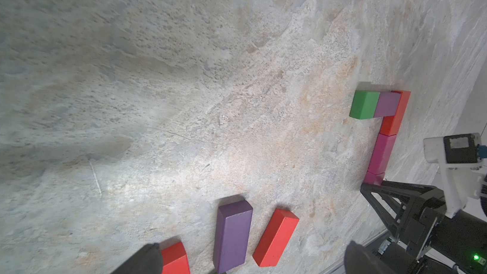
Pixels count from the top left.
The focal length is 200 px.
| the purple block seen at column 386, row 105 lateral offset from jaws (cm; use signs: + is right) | 17.1 |
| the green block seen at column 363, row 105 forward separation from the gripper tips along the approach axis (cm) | 15.6 |
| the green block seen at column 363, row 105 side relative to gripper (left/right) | right |
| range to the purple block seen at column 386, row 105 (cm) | 25.5 |
